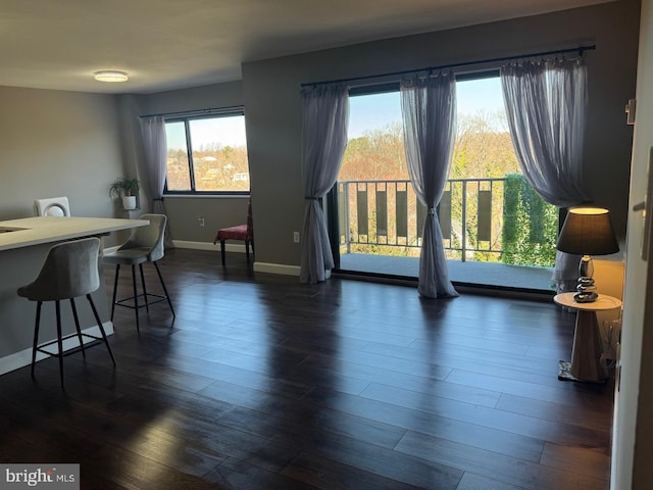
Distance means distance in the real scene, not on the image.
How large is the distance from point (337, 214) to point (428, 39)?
2.08m

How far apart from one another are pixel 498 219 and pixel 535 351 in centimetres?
206

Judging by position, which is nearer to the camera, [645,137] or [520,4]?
[645,137]

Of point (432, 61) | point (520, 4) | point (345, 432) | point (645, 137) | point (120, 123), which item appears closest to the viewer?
point (645, 137)

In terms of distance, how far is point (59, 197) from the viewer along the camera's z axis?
667cm

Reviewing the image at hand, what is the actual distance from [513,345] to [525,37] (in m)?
2.63

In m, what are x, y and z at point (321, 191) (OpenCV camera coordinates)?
(-0.05, -0.60, 5.19)

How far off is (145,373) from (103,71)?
13.2 ft

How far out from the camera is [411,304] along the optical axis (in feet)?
14.3

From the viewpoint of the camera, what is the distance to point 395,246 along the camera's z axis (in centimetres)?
573

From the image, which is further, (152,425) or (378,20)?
(378,20)

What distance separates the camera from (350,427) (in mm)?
2404

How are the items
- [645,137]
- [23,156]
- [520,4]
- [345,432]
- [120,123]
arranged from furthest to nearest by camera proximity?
[120,123] > [23,156] > [520,4] > [345,432] > [645,137]

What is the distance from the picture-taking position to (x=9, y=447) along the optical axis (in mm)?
2330

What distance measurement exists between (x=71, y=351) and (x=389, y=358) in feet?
7.26

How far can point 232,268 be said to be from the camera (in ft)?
20.1

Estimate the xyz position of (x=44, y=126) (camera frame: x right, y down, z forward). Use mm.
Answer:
(-3964, -1670, 6473)

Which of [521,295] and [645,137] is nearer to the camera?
[645,137]

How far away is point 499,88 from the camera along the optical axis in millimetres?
4363

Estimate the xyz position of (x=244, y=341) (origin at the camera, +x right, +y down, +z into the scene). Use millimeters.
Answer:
(-644, 756, 3611)

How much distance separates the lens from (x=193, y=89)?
276 inches

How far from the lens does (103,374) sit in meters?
3.14

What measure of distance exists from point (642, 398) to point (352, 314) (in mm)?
3400
